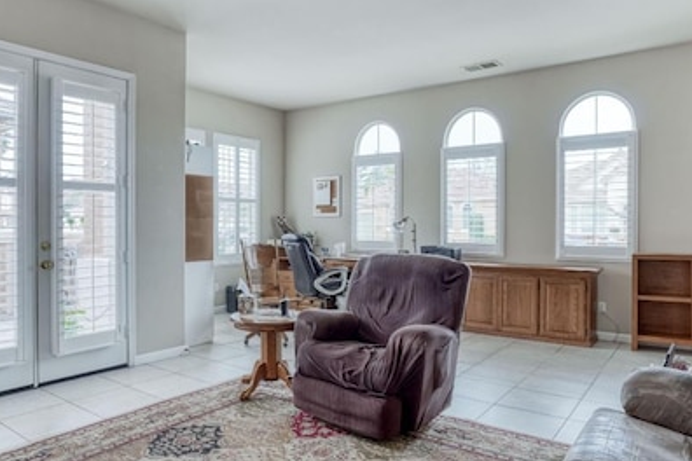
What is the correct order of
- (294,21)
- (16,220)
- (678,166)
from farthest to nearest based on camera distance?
(678,166) > (294,21) > (16,220)

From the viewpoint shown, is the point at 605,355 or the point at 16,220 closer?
the point at 16,220

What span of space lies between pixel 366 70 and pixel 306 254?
2.29m

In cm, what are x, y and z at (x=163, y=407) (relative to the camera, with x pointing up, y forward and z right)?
(-115, 331, -119)

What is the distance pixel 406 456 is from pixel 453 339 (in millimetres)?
734

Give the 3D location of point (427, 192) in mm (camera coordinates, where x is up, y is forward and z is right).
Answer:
(475, 6775, 1001)

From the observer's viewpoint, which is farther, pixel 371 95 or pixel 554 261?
pixel 371 95

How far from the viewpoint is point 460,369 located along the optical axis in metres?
4.51

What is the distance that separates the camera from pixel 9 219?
3.41 m

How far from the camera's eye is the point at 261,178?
300 inches

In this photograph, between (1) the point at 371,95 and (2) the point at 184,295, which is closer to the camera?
(2) the point at 184,295

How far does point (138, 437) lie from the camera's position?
2.84 metres

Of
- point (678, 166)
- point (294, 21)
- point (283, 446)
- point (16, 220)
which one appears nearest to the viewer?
point (283, 446)

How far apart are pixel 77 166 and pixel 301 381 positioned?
7.61 feet

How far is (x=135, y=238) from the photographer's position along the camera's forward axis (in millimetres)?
4250

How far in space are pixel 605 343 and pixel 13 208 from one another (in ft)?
18.0

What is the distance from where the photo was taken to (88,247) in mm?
3882

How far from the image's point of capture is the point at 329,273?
526cm

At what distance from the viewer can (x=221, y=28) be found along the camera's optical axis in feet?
15.1

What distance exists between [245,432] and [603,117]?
485 centimetres

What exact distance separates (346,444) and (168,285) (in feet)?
8.01

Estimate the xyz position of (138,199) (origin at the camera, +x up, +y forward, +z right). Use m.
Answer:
(0.26, 4.30, -1.75)

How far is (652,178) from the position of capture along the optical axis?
5.47m
